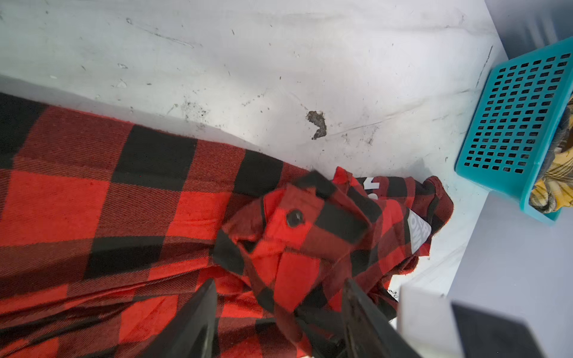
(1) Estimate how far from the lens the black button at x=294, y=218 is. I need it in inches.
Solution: It's 6.0 inches away.
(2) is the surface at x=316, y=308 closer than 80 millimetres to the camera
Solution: No.
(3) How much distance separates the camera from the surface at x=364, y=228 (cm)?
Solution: Roughly 16.6 centimetres from the viewpoint.
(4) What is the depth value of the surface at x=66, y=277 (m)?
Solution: It's about 0.122 metres away.
